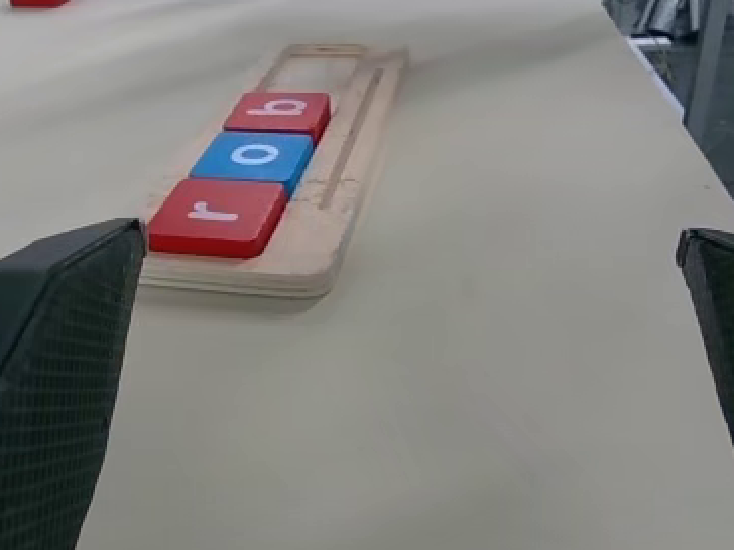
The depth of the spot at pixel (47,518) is 7.2 cm.
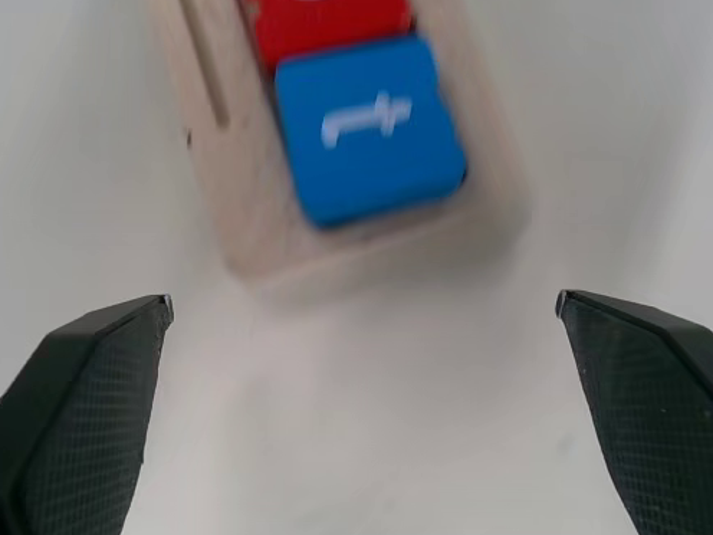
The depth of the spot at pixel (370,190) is 10.4 cm.
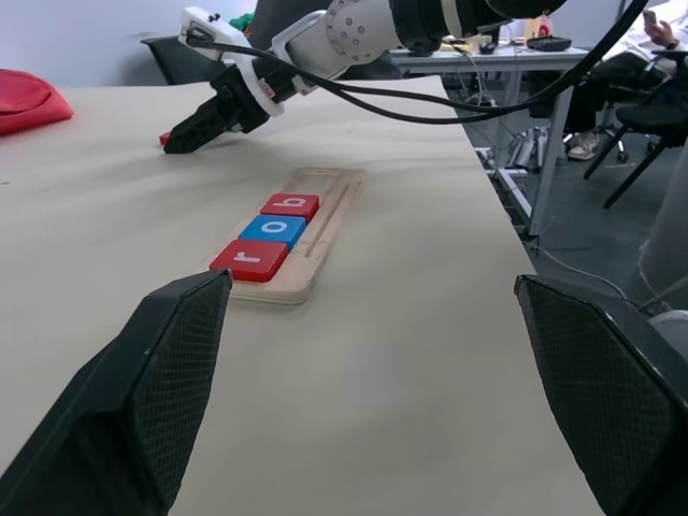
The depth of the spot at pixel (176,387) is 6.9 cm.
